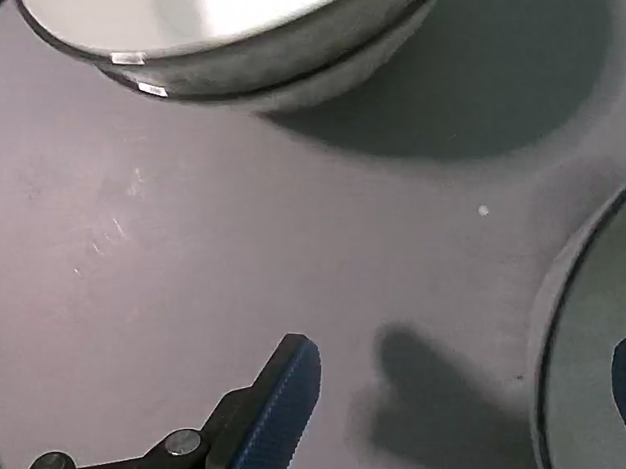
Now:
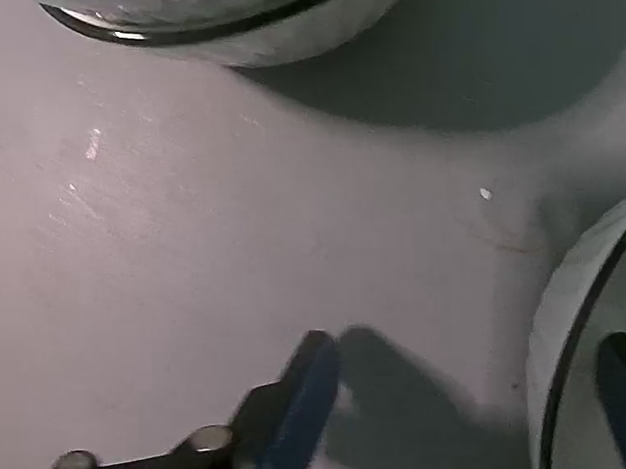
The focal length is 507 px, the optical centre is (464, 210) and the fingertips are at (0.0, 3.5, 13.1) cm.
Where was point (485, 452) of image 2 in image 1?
[491, 439]
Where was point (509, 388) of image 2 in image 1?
[512, 380]
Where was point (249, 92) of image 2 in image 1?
[273, 134]
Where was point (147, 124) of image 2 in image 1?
[184, 165]
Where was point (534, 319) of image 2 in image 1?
[529, 318]
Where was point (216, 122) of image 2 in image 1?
[246, 161]
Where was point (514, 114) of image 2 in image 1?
[504, 139]
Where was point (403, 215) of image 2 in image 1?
[412, 233]
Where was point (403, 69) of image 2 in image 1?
[406, 107]
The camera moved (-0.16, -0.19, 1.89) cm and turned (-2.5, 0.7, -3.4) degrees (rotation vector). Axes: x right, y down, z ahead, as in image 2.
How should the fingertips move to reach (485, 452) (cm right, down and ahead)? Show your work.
Same point in image 1: (491, 439)
Lens distortion: large, but it mostly cancels out here
With the camera's turn undone = (491, 439) rotated by (2.5, -0.7, 3.4) degrees = (472, 414)
Parallax in y = 414 - 452 = -38 px
Pixels from centre = 414 - 210 = 204 px
Depth = (focal length · move down - pixels from centre · move ahead) / parallax = (507 · (-0.19) - 204 · 1.89) / (-38) = (-96.33 - 385.56) / (-38) = -481.89 / (-38) = 12.7 cm
Right of the camera ≈ 0.6 cm
Down from the camera ≈ 6.6 cm
Offset = (right, down, depth) - fingertips = (0.6, 6.6, 12.7) - (0.0, 3.5, 13.1) = (0.6, 3.1, -0.4) cm
Between the fingers? no
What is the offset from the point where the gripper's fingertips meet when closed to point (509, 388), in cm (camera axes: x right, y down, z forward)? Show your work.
Same point in image 1: (512, 380)
Lens distortion: small
With the camera's turn undone = (512, 380) rotated by (2.5, -0.7, 3.4) degrees = (496, 358)
Parallax in y = 358 - 388 = -30 px
Pixels from centre = 358 - 210 = 148 px
Depth = (focal length · move down - pixels from centre · move ahead) / parallax = (507 · (-0.19) - 148 · 1.89) / (-30) = (-96.33 - 279.72) / (-30) = -376.05 / (-30) = 12.5 cm
Right of the camera ≈ 1.2 cm
Down from the camera ≈ 4.6 cm
Offset = (right, down, depth) - fingertips = (1.2, 4.6, 12.5) - (0.0, 3.5, 13.1) = (1.2, 1.1, -0.6) cm
Between the fingers? yes
